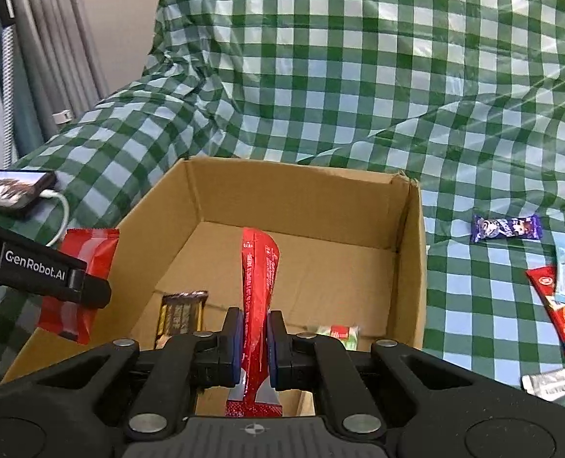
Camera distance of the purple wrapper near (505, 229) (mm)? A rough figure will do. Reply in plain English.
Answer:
About 431 mm.
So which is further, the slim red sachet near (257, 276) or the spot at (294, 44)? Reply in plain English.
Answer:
That would be the spot at (294, 44).
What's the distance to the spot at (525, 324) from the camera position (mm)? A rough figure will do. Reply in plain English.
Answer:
I'd say 337 mm.
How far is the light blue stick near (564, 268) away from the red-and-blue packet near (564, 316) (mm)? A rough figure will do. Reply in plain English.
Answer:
About 77 mm, straight-line.
